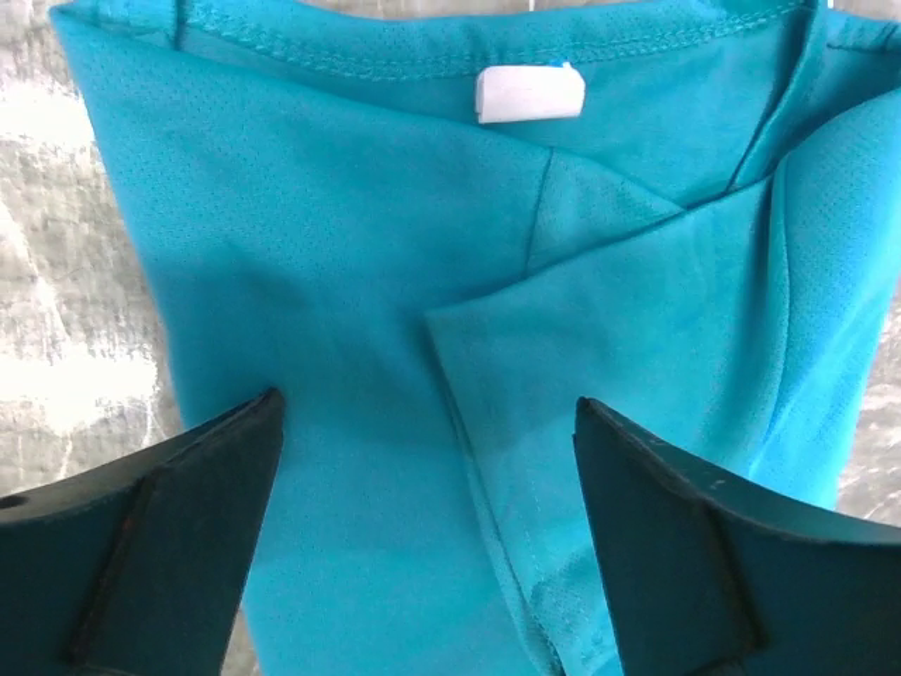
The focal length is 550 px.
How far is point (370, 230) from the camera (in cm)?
14.2
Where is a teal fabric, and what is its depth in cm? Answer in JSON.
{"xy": [677, 254], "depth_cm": 16.4}
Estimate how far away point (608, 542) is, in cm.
11.8
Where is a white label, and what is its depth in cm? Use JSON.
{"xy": [511, 92], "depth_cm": 13.5}
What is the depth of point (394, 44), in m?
0.130
